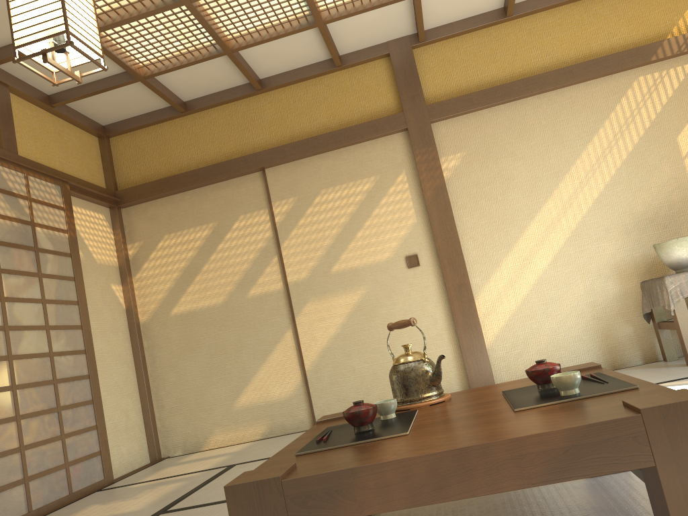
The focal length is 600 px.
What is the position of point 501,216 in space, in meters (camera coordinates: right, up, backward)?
(1.26, 0.33, -4.75)

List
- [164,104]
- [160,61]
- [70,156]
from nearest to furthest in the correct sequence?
[160,61] → [70,156] → [164,104]

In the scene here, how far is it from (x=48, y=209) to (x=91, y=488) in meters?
1.96

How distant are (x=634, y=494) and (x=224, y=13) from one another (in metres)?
3.76

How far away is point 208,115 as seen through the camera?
5.31m

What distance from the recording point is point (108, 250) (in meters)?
5.13

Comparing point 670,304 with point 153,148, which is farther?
point 153,148

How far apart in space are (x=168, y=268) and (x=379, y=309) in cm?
190

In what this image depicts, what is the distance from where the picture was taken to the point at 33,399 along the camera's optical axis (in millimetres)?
3698

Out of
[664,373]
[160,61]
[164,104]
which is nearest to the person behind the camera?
[664,373]

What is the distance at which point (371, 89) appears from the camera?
199 inches

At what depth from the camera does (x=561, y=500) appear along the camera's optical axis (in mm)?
1796

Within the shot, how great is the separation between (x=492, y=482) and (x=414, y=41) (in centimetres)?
440

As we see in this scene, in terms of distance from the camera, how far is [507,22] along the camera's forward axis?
16.1 ft

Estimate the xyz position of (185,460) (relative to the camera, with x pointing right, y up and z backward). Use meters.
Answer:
(-1.22, -1.55, -4.57)

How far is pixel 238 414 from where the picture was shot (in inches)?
197

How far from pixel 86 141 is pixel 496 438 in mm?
4933

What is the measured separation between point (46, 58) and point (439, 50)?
11.7 ft

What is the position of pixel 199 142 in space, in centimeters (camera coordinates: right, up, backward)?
(-129, 103, -530)

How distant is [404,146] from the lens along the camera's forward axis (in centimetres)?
496

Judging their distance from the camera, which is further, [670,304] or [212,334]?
[212,334]

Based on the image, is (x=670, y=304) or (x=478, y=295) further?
(x=478, y=295)

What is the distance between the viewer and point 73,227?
14.8 ft
